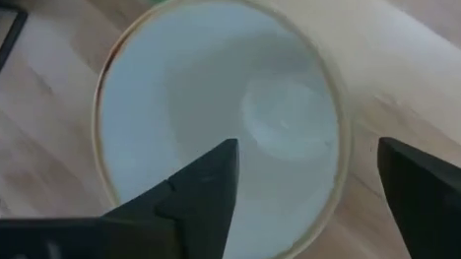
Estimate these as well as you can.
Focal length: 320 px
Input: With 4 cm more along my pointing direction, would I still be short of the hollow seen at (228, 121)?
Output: yes
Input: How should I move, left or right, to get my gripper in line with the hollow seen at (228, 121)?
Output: left
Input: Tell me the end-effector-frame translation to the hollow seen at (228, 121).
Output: left 4.3 cm; down 3.5 cm; forward 9.5 cm
